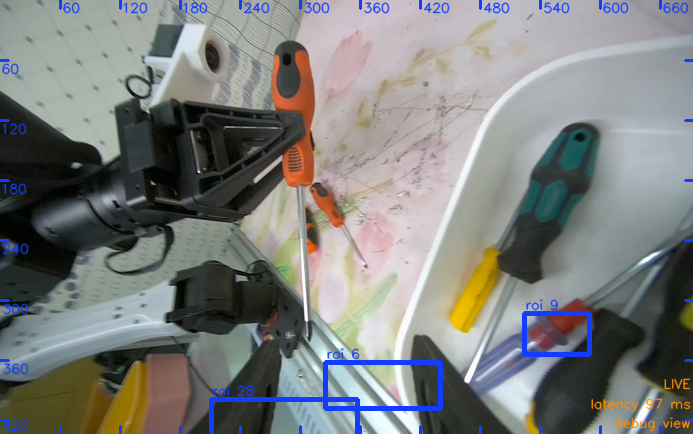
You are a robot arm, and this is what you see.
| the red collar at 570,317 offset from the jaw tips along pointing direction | 50 mm |
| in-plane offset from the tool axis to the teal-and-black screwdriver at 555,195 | right by 141 mm; up by 25 mm |
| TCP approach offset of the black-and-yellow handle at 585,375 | 26 mm |
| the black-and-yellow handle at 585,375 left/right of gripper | right |
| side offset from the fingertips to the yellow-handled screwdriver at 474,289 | right by 106 mm |
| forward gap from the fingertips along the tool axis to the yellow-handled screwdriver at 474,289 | 90 mm |
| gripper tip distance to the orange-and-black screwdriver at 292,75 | 165 mm |
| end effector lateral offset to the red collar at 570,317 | right by 146 mm |
